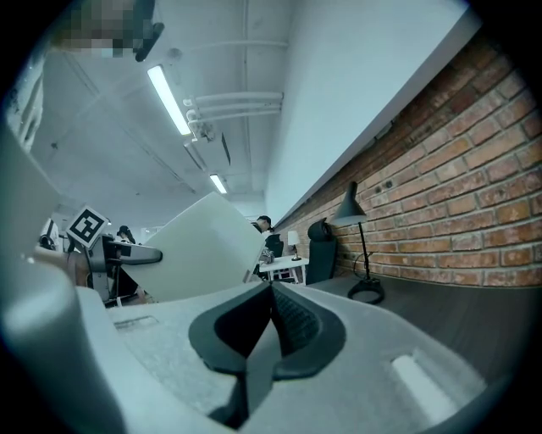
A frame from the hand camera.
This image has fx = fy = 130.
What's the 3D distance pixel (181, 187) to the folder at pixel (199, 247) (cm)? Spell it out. five hundred fifty-five centimetres
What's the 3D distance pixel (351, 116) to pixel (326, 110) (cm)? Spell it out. twenty-five centimetres
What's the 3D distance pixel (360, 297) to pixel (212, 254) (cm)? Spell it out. fifty-six centimetres
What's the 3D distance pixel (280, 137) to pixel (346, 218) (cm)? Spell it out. one hundred seventy-nine centimetres
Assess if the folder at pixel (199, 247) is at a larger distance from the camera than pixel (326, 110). no
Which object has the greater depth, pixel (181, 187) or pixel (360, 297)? pixel (181, 187)
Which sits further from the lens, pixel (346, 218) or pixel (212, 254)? pixel (346, 218)
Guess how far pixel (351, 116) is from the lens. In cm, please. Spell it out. forty-six centimetres
